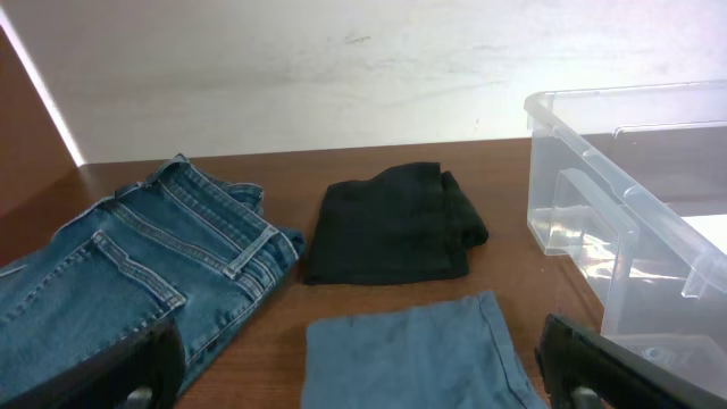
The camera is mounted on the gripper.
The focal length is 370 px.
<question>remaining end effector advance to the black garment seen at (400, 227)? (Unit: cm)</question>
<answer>27.3 cm</answer>
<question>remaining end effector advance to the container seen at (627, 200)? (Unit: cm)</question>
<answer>12.2 cm</answer>
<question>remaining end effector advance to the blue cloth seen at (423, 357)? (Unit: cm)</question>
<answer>9.9 cm</answer>
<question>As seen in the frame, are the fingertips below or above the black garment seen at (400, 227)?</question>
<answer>Below</answer>
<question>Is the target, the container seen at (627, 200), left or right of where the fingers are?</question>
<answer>Right</answer>
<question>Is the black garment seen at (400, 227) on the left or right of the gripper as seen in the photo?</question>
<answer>Right</answer>
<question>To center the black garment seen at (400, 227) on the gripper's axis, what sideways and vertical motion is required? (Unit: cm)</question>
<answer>Right by 3.8 cm and down by 12.3 cm</answer>
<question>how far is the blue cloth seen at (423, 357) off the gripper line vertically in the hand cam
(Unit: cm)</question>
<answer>Down by 11.9 cm</answer>
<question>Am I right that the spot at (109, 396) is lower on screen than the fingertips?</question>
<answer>Yes</answer>
